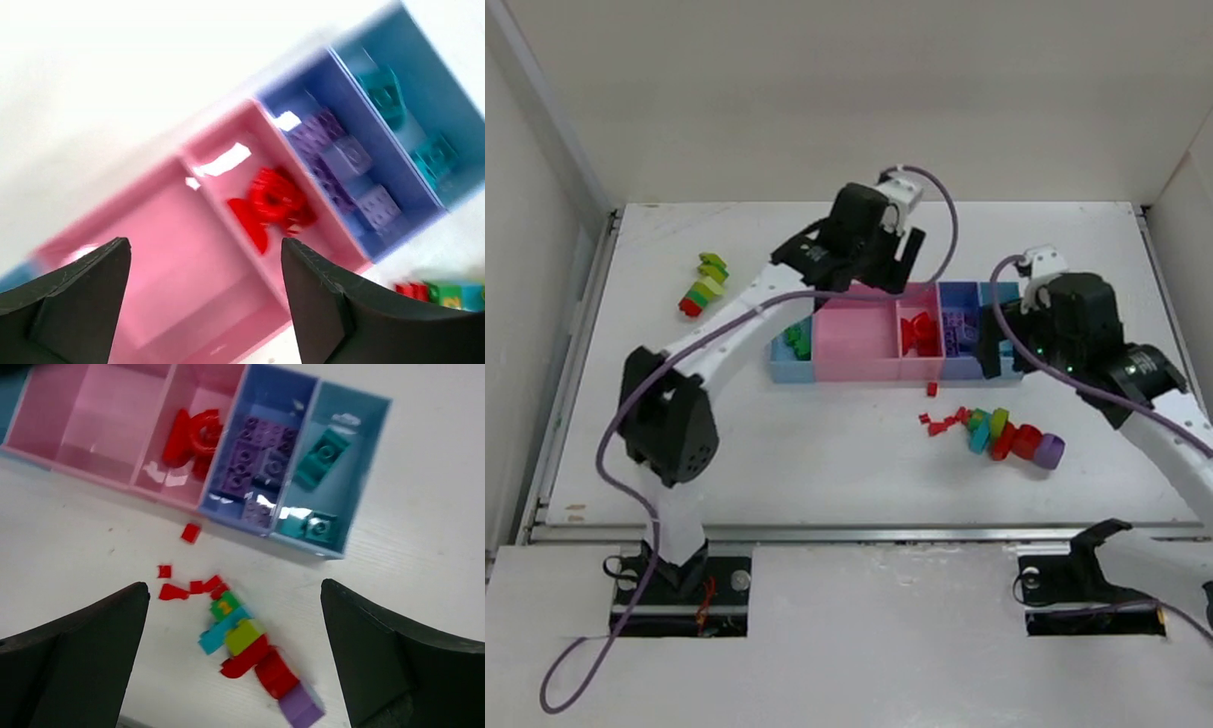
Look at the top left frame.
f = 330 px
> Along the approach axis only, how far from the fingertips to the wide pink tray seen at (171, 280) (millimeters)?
73 mm.
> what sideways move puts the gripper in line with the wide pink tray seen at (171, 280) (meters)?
Left 0.039 m.
